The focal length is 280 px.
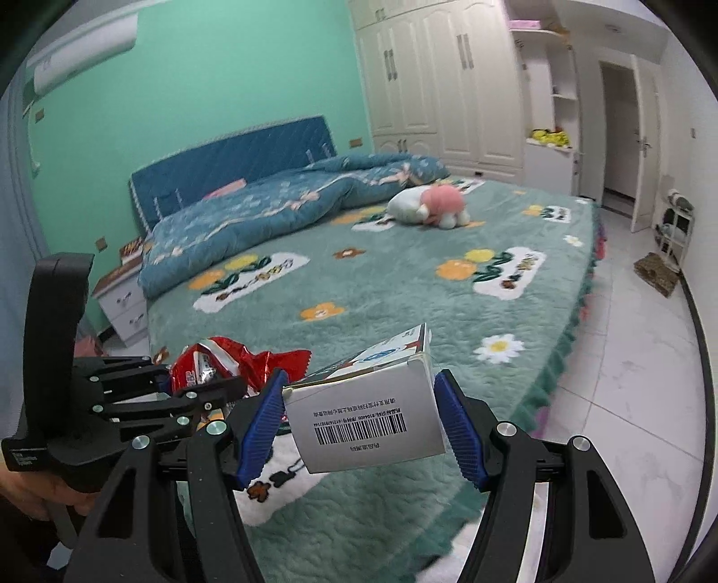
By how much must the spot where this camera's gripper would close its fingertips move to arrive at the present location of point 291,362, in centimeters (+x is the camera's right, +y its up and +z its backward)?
(-5.1, -0.7, -7.2)

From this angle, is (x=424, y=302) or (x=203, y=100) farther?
(x=203, y=100)

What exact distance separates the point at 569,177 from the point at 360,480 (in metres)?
2.28

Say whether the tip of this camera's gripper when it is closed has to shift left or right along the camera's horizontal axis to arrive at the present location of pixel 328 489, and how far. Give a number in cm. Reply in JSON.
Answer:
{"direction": "left", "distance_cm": 3.3}

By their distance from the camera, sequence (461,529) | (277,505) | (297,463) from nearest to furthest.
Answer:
(461,529) → (277,505) → (297,463)

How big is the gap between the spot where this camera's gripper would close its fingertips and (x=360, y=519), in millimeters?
196

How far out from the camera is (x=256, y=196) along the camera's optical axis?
1.33 metres

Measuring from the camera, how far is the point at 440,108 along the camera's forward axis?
6.313 ft

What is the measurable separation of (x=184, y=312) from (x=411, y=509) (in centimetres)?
71.0

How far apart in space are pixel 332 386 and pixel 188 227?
128.9cm

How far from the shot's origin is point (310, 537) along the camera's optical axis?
0.666ft

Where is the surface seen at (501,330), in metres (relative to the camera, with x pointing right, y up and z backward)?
(0.232, -0.043, -0.408)

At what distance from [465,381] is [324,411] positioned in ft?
0.95

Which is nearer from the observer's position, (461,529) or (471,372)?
(461,529)

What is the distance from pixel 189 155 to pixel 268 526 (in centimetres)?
221.7

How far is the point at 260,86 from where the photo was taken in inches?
67.41

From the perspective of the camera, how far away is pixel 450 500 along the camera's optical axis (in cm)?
21.3

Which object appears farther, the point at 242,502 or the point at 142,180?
the point at 142,180

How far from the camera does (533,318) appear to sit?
41.1 cm

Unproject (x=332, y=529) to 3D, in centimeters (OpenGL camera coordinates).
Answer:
(-2.6, -22.5, -20.8)

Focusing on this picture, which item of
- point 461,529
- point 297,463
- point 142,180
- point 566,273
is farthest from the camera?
point 142,180

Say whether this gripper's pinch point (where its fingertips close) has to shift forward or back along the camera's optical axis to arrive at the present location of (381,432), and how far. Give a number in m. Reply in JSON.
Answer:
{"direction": "back", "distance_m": 0.030}

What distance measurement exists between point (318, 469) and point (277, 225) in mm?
985

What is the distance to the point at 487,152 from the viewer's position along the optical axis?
1.87 meters

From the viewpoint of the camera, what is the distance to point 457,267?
0.60m

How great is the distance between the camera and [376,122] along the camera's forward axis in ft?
8.21

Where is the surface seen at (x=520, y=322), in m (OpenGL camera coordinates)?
(0.275, -0.031, -0.411)
